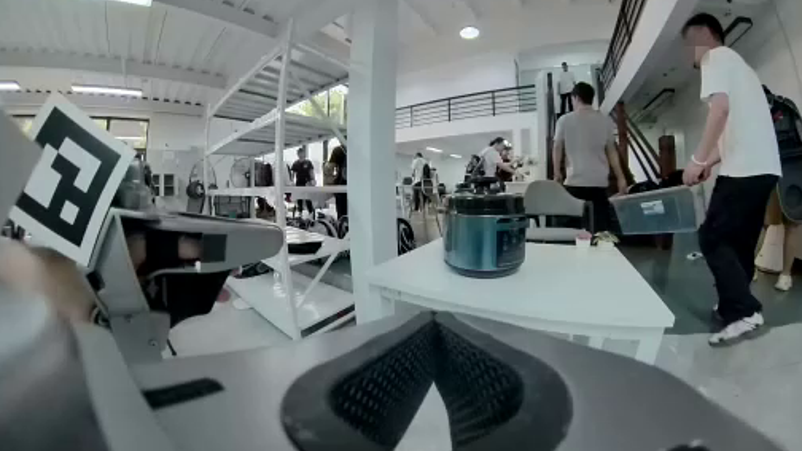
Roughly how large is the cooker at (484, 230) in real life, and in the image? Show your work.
Real span ≈ 22.6 cm
Edges: (480, 276), (489, 192)
Span in the image = √((489 − 480)² + (276 − 192)²) = 84 px
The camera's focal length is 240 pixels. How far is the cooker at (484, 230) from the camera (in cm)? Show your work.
Depth = focal length × real span ÷ span in the image = 240 × 22.6 ÷ 84 = 64.6 cm
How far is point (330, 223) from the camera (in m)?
2.257
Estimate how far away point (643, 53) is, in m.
2.234
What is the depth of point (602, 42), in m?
5.048
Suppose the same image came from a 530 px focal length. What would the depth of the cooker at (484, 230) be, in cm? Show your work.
Depth = focal length × real span ÷ span in the image = 530 × 22.6 ÷ 84 = 142.6 cm
